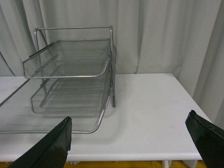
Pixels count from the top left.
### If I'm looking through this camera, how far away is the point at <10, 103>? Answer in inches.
Looks like 13.8 in.

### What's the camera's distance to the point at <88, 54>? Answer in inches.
Maybe 26.6 in.

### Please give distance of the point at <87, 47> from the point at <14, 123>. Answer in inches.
My estimate is 17.2 in.

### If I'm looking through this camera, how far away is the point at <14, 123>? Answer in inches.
Around 13.1 in.

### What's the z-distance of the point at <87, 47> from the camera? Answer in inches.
About 25.8 in from the camera.

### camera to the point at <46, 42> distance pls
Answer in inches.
Approximately 26.0 in.

